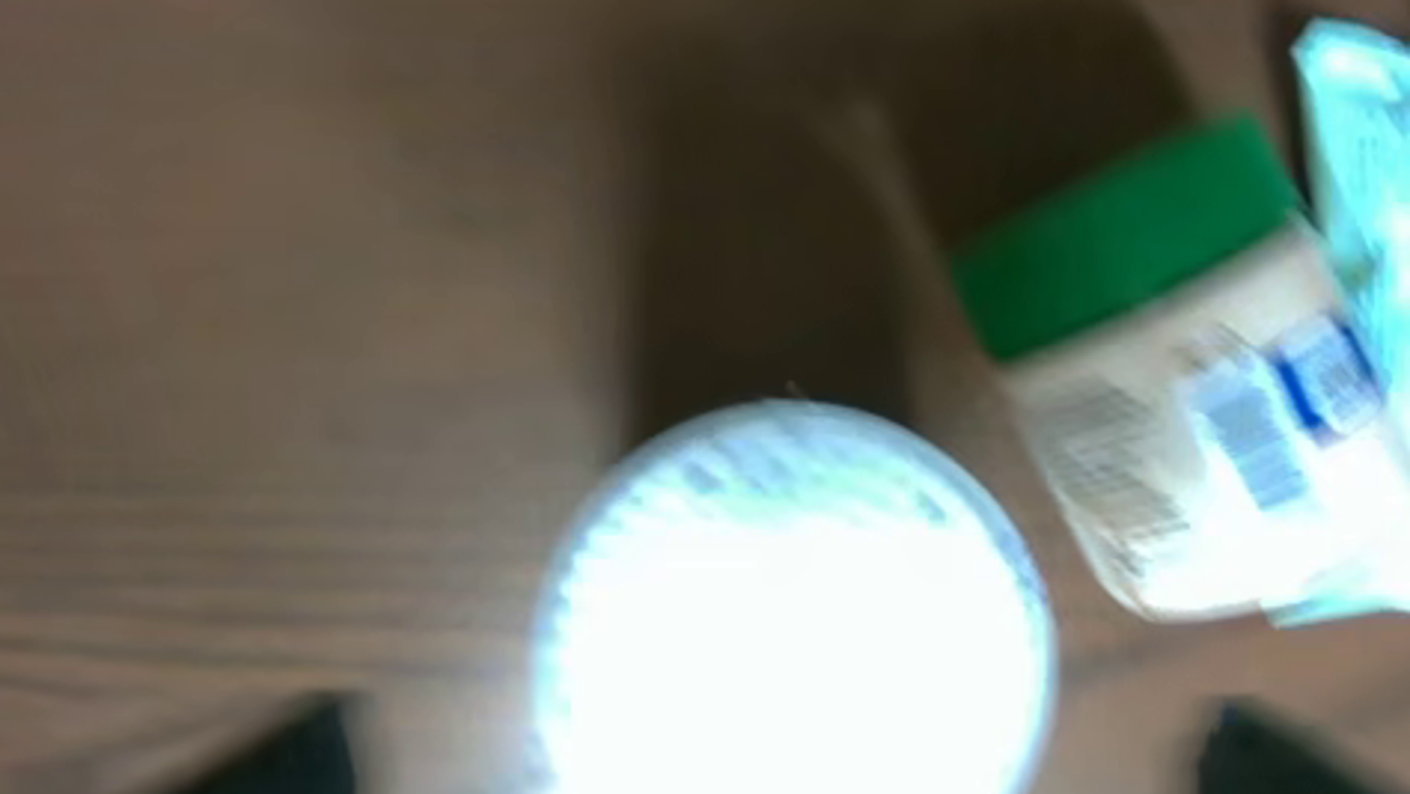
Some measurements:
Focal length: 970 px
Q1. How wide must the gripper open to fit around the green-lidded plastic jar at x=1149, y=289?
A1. 59 mm.

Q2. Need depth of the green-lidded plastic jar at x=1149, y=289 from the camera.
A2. 165 mm.

